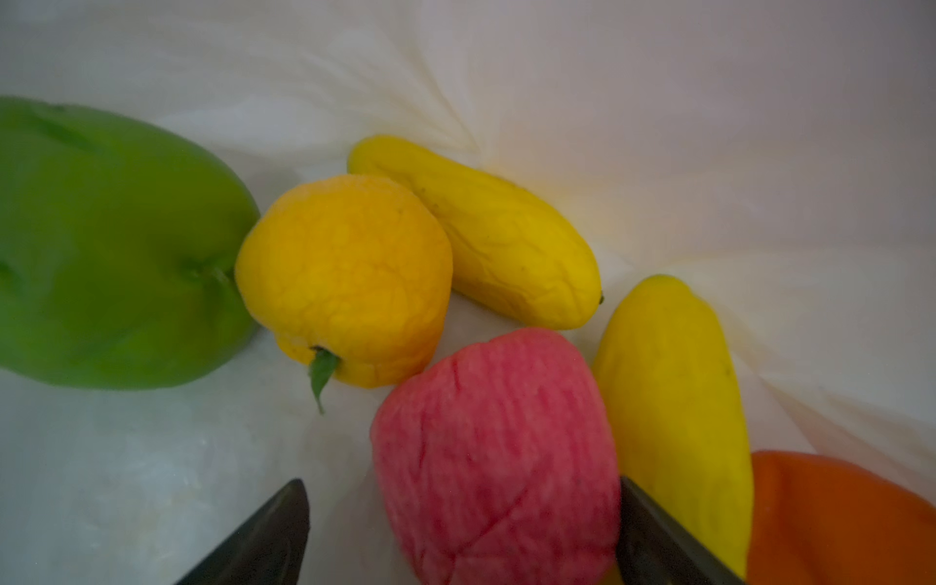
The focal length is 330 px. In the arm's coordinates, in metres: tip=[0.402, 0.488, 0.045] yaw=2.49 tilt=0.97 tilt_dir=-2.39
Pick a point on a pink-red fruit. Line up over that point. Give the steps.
Pink-red fruit: pixel (496, 445)
Going straight down, the gripper lands at: (455, 498)
Offset right in the picture: about 0.002 m
Offset up in the picture: about 0.010 m
Picture right, in the arm's axes = (cos(yaw), sin(yaw)) = (cos(2.49), sin(2.49)) = (-0.795, 0.606)
Picture up, in the arm's axes = (-sin(yaw), cos(yaw)) = (-0.606, -0.795)
Move = offset right * picture right + offset up * picture up = 0.002 * (-0.795, 0.606) + 0.010 * (-0.606, -0.795) = (-0.008, -0.007) m
Target = tip + move = (0.402, 0.488) + (-0.008, -0.007) = (0.394, 0.481) m
Distance to move = sqrt((-0.008)^2 + (-0.007)^2) = 0.011 m
Lined up before moving (within 0.02 m)? 0.011 < 0.02, so yes
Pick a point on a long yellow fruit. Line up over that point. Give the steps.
Long yellow fruit: pixel (673, 385)
Going straight down, the gripper lands at: (455, 498)
Offset right in the picture: about 0.071 m
Offset up in the picture: about 0.030 m
Picture right, in the arm's axes = (cos(yaw), sin(yaw)) = (cos(2.49), sin(2.49)) = (-0.795, 0.606)
Picture up, in the arm's axes = (-sin(yaw), cos(yaw)) = (-0.606, -0.795)
Move = offset right * picture right + offset up * picture up = 0.071 * (-0.795, 0.606) + 0.030 * (-0.606, -0.795) = (-0.075, 0.019) m
Target = tip + move = (0.402, 0.488) + (-0.075, 0.019) = (0.327, 0.507) m
Distance to move = sqrt((-0.075)^2 + 0.019^2) = 0.077 m
Lined up before moving (within 0.02 m)? 0.077 >= 0.02, so no
